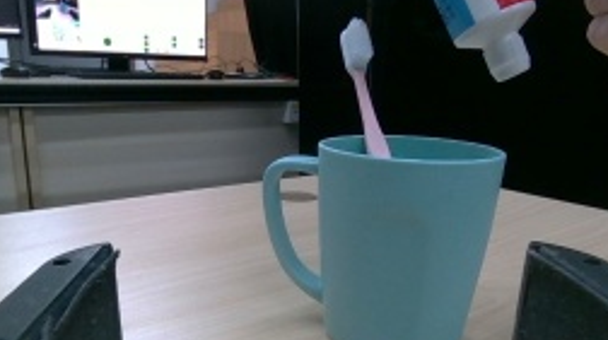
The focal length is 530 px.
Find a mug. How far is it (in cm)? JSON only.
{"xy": [399, 244], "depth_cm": 22.9}
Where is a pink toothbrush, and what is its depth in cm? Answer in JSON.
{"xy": [363, 88], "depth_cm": 29.6}
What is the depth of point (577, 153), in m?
1.19
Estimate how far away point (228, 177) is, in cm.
184.0
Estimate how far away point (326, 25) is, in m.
1.42
